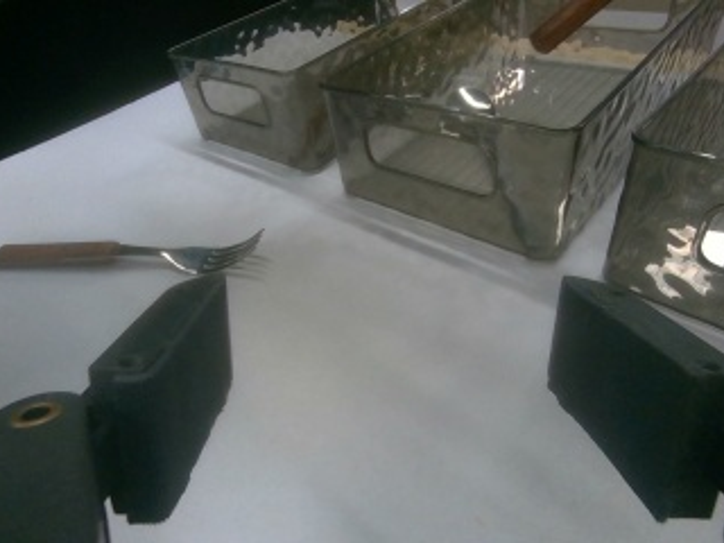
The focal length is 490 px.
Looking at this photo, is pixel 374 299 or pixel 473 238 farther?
pixel 473 238

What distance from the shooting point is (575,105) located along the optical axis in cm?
38.1

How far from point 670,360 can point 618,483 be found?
0.130m

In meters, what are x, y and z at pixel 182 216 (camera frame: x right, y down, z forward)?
(-0.129, -0.040, 0.348)

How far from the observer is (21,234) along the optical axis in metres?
0.359

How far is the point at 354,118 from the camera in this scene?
285 millimetres

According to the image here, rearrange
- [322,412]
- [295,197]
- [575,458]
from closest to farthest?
[575,458], [322,412], [295,197]

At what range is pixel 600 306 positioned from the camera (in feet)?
0.284

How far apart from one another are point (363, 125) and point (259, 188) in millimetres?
110

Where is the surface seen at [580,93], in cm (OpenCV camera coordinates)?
(17.3, -14.1, 39.4)

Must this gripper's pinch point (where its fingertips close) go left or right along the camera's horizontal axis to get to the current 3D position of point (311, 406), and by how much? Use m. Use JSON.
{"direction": "left", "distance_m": 0.028}

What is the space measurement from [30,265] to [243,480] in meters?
0.238

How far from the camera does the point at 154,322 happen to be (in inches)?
3.03

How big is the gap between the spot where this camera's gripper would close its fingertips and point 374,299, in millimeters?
147

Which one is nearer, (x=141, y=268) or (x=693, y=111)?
(x=693, y=111)

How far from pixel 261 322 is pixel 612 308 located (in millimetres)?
199

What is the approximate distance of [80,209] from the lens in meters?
0.375

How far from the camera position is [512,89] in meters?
0.416

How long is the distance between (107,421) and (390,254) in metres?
0.228

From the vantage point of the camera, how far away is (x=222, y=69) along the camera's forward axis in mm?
353

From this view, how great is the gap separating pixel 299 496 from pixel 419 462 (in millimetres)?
48

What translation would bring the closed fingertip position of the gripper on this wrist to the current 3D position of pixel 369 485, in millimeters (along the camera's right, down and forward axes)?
(-2, 73, 74)

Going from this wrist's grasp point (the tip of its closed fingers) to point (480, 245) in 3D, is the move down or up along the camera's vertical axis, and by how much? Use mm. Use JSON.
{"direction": "up", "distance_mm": 23}

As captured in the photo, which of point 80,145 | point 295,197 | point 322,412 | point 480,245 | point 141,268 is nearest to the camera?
point 322,412

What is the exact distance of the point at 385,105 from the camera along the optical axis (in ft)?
0.856

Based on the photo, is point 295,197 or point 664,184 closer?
point 664,184

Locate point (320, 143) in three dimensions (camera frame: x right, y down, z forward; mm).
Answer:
(-31, -93, 356)
